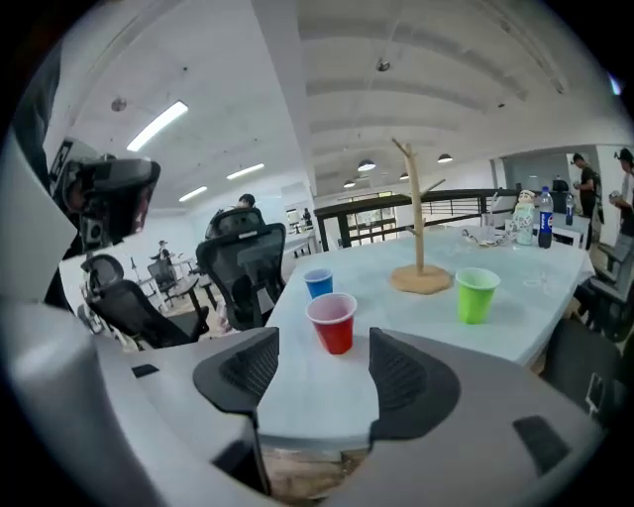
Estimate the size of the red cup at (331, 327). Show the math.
True size: about 9.9 cm
Endpoints: (331, 293), (331, 353)
Size in the image = 353 - 293 = 60 px
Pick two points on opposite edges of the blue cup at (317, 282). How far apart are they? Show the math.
True size: about 6.1 cm
Endpoints: (307, 286), (332, 278)
Size in the image = sqrt((332 - 307)^2 + (286 - 278)^2) = 26 px
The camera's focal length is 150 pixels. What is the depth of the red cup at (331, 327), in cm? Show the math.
Depth = focal length * true size / size in the image = 150 * 9.9 / 60 = 24.8 cm
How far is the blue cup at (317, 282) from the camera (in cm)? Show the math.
Depth = focal length * true size / size in the image = 150 * 6.1 / 26 = 35.2 cm
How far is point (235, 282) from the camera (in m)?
0.830
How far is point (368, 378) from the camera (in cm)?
16.3
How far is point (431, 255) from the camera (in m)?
0.499
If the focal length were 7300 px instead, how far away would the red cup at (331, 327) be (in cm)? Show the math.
Depth = focal length * true size / size in the image = 7300 * 9.9 / 60 = 1204.5 cm
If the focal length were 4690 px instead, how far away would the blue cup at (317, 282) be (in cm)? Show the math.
Depth = focal length * true size / size in the image = 4690 * 6.1 / 26 = 1100.3 cm
